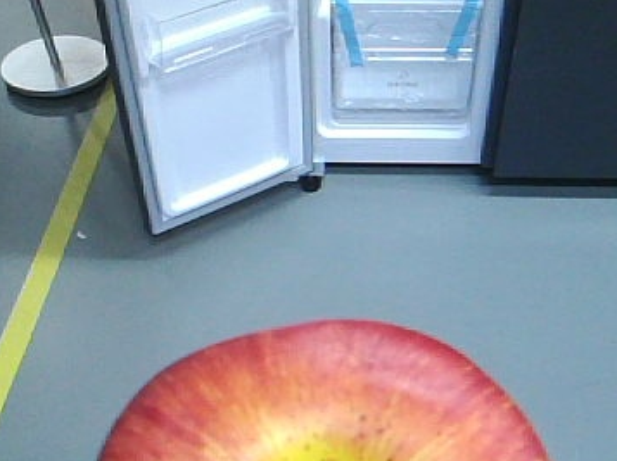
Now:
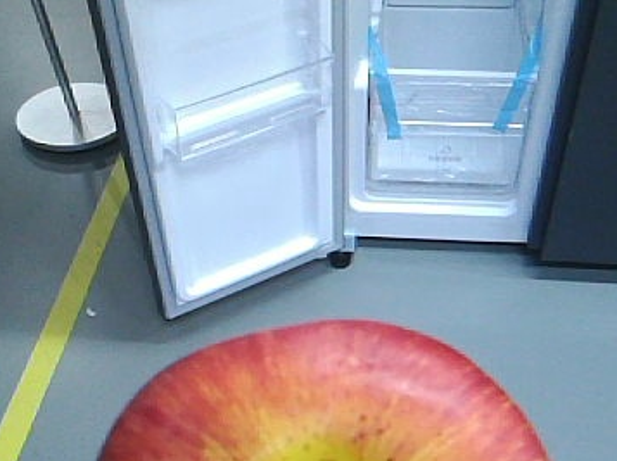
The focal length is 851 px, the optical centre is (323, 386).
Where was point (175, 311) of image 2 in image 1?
[161, 227]
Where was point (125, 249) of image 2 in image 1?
[110, 179]
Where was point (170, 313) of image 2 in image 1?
[156, 228]
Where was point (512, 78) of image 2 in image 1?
[461, 5]
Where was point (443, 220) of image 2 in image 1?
[403, 144]
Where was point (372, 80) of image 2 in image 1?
[334, 9]
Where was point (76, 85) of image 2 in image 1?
[58, 37]
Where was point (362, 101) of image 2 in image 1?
[325, 28]
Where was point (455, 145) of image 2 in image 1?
[412, 72]
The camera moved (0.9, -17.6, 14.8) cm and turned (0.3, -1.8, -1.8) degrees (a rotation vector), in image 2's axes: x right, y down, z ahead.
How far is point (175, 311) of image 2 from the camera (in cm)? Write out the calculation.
Match in image 1: (161, 227)
Lens distortion: small
Without the rotation = (161, 227) rotated by (-0.3, 1.8, 1.8) degrees = (194, 228)
Shift in y = 228 − 311 = -83 px
Pixels from centre = 228 − 386 = -158 px
Depth = (focal length × move down − pixels from centre × move ahead) / shift = (851 × (-17.6) − (-158) × 14.8) / (-83) = (-14977.6 − (-2338.4)) / (-83) = -12639.2 / (-83) = 152.3 cm
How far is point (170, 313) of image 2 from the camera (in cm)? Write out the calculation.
Match in image 1: (156, 228)
Lens distortion: small
Without the rotation = (156, 228) rotated by (-0.3, 1.8, 1.8) degrees = (189, 229)
Shift in y = 229 − 313 = -84 px
Pixels from centre = 229 − 386 = -157 px
Depth = (focal length × move down − pixels from centre × move ahead) / shift = (851 × (-17.6) − (-157) × 14.8) / (-84) = (-14977.6 − (-2323.6)) / (-84) = -12654 / (-84) = 150.6 cm
